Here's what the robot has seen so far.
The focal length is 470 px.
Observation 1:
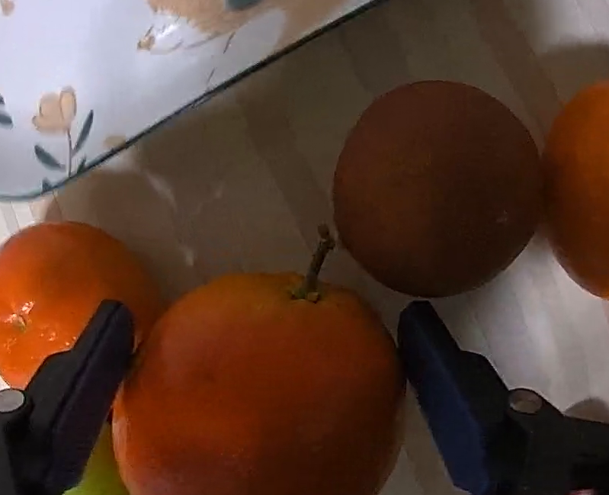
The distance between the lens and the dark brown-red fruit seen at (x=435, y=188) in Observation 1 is four inches.
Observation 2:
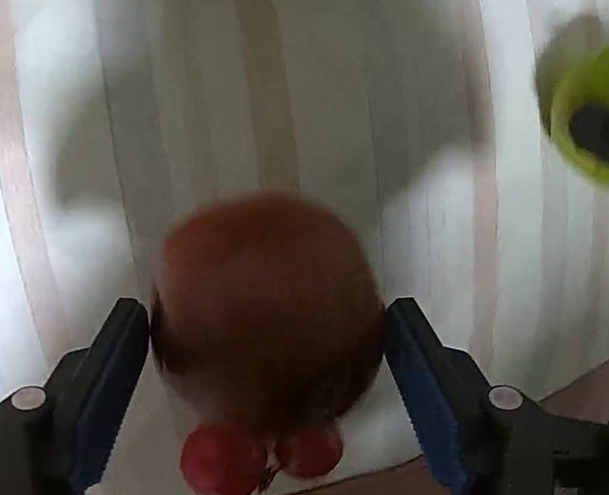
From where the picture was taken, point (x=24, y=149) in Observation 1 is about six inches away.
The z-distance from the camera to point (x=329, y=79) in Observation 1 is six inches.
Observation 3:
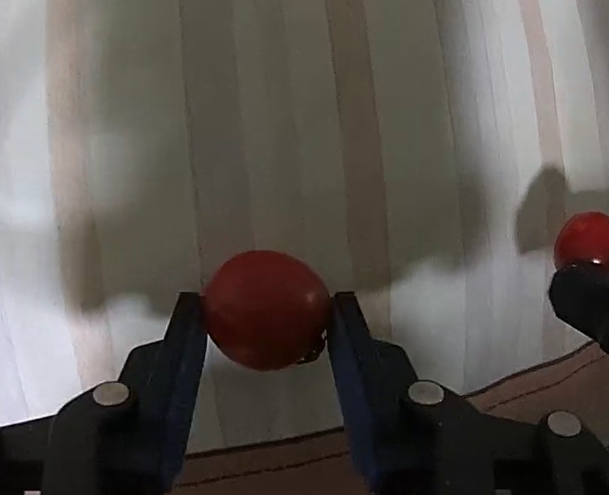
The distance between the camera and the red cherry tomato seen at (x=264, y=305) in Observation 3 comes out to four inches.
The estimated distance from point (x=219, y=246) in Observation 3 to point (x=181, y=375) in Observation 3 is two inches.
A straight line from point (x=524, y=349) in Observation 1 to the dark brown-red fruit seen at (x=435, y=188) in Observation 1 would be three inches long.
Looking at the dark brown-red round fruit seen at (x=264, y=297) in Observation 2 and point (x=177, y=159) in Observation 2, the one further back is point (x=177, y=159) in Observation 2.
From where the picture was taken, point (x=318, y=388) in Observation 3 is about six inches away.
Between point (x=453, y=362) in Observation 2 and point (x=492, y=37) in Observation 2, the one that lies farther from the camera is point (x=492, y=37) in Observation 2.
